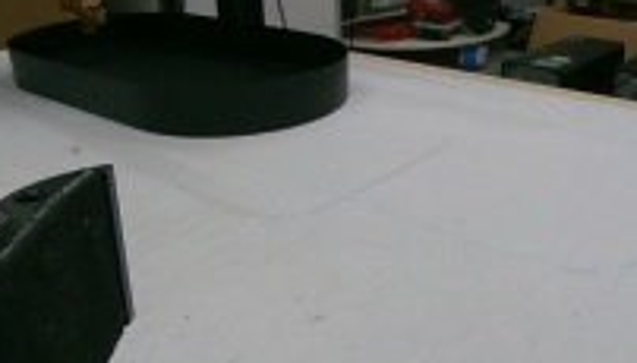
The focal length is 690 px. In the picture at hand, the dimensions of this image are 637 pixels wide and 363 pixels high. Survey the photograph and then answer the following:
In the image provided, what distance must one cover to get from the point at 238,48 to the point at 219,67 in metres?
0.030

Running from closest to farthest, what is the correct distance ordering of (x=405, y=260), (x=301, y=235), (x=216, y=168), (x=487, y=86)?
(x=405, y=260) → (x=301, y=235) → (x=216, y=168) → (x=487, y=86)

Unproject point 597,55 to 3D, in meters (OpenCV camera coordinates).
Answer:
(0.726, -0.328, 1.714)

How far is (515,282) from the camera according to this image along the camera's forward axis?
0.242m

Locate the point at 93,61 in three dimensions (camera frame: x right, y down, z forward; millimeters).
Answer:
(-184, -100, 582)

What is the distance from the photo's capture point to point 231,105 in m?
0.392

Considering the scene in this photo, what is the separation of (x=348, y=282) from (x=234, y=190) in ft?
0.328

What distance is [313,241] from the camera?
0.279 meters

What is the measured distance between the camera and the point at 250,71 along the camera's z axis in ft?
1.740

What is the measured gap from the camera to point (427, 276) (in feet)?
0.822

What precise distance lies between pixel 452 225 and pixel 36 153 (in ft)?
0.790

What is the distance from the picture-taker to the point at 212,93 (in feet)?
1.269

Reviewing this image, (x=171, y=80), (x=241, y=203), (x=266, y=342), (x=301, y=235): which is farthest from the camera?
(x=171, y=80)

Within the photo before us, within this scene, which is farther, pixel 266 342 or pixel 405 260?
pixel 405 260

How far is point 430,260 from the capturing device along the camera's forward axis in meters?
0.260

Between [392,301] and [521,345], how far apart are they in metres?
0.047

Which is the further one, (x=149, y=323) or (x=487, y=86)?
(x=487, y=86)

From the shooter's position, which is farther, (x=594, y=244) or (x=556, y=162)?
(x=556, y=162)

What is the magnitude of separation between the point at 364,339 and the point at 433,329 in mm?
23

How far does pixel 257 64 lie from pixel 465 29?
8.422ft

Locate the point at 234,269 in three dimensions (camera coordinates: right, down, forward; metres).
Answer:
(-0.031, 0.033, 0.263)

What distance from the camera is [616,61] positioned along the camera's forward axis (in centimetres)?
176.8

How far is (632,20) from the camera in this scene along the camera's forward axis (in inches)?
97.11
